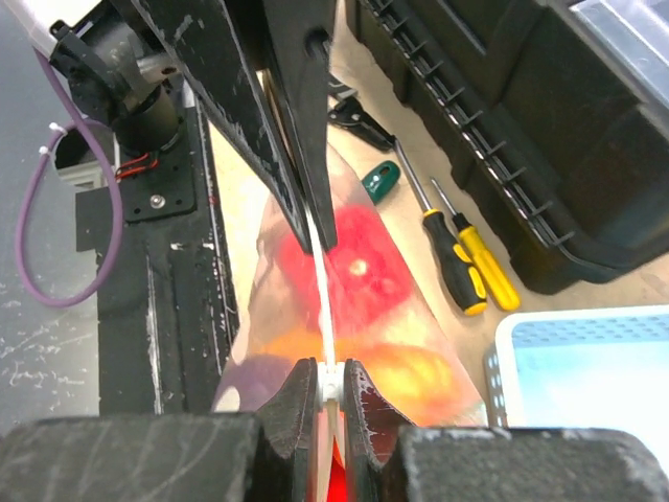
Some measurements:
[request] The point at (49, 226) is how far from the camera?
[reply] Somewhere near 43.9 cm.
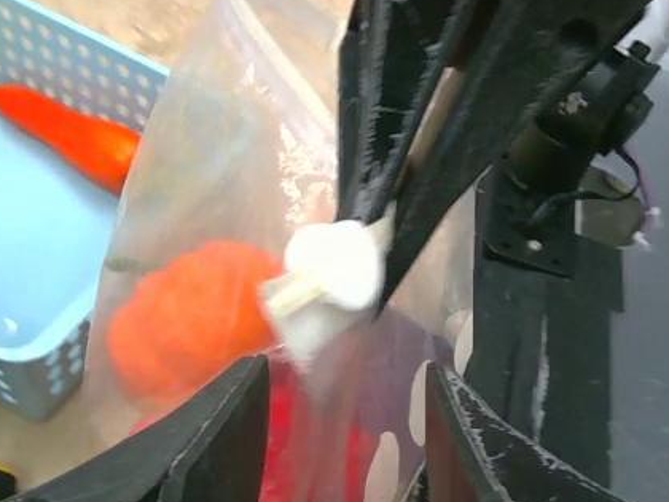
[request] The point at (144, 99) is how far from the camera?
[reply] Somewhere near 45.7 cm.
